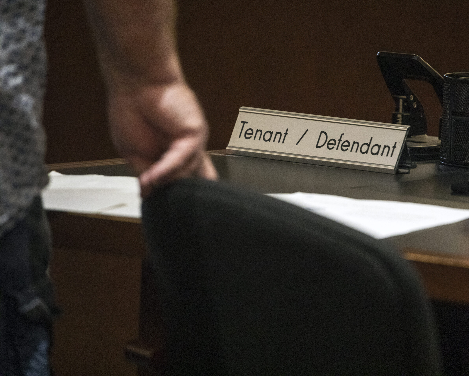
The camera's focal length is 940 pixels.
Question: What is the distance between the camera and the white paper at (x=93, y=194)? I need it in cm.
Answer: Depth: 103.7 centimetres.

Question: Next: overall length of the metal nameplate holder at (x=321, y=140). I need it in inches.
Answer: Maybe 10.2 inches.

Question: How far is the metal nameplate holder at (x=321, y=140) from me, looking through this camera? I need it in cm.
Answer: That's 138.6 centimetres.

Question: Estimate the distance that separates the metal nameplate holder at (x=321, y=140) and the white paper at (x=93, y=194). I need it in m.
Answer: Close to 0.457 metres.

